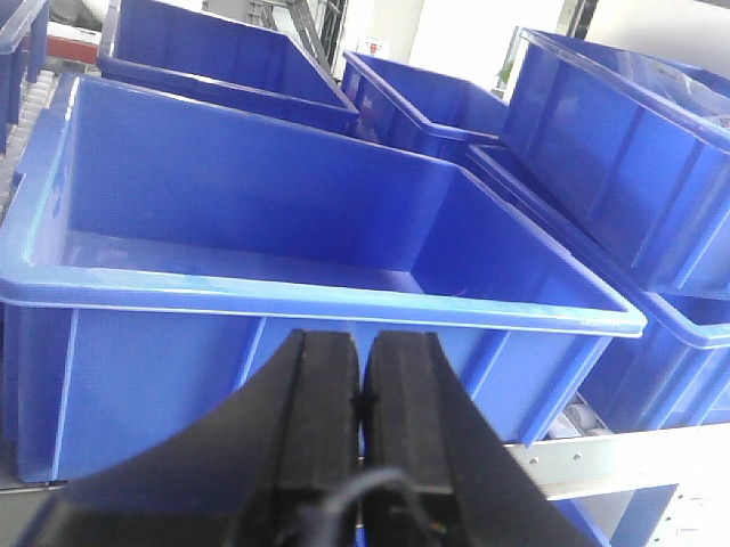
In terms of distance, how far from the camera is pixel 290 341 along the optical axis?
106 mm

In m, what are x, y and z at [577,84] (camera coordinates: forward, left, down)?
(0.704, -0.279, -0.202)

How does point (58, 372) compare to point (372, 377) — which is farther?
point (58, 372)

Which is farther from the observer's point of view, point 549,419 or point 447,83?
point 447,83

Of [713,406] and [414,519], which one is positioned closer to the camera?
[414,519]

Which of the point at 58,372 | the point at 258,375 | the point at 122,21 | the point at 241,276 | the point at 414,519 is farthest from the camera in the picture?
the point at 122,21

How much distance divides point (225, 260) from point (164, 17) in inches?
22.86

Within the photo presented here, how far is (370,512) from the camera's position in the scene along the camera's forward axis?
75mm

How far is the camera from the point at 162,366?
33.3cm

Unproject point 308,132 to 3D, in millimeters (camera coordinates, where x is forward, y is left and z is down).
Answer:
(628, 49, -128)

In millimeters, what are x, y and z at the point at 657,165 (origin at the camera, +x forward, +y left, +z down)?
(583, -313, -84)

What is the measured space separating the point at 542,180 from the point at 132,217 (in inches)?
19.80

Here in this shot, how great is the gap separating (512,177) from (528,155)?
5.0 centimetres

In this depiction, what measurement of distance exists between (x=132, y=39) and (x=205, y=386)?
825mm

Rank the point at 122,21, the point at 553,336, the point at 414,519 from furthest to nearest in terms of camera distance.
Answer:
the point at 122,21 → the point at 553,336 → the point at 414,519

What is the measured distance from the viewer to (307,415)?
0.083m

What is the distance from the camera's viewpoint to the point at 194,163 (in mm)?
599

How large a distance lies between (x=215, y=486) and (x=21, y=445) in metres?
0.336

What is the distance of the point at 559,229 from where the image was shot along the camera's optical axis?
652mm

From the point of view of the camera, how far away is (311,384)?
0.301 feet

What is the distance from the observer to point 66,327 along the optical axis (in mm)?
298

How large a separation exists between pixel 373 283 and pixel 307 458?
2.058ft

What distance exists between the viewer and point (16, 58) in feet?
1.831
